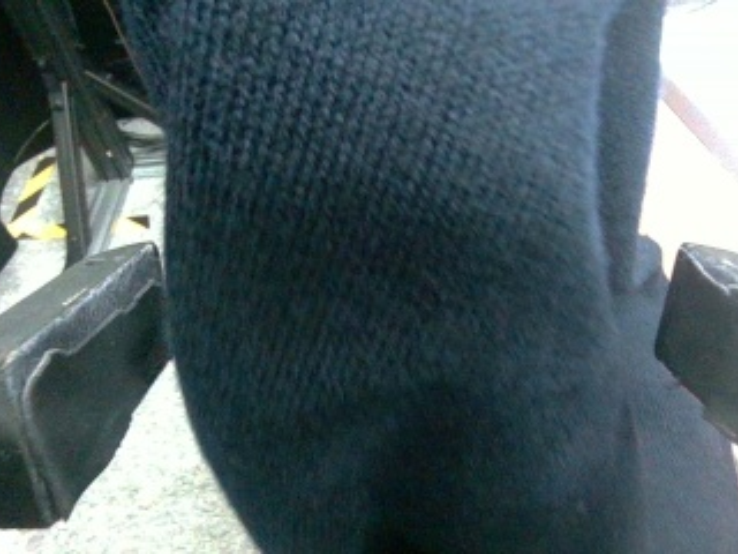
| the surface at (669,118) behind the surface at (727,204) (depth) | 6.4 cm |
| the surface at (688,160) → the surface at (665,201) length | 5.5 cm |
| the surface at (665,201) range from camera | 32.3 cm |
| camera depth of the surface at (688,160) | 35.0 cm |
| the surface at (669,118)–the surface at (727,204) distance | 9.9 cm |
